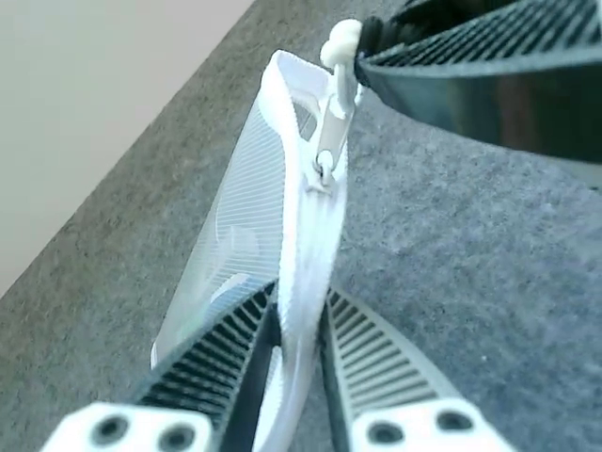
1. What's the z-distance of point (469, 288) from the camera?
23.5 cm.
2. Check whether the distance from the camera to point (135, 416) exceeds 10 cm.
No
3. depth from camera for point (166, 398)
8.7 cm from the camera.
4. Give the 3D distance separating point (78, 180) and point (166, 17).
I'd say 20.9 cm.
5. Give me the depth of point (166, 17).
47.0 cm.
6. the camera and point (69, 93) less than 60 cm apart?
Yes
